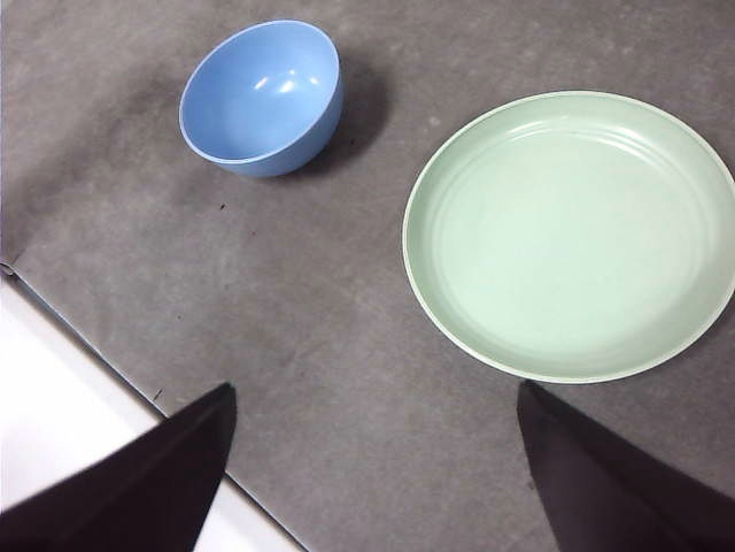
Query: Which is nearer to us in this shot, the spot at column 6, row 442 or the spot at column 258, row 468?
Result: spot at column 258, row 468
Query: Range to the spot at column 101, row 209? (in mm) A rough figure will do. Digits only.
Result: 472
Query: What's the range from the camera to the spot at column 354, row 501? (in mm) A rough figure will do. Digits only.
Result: 319
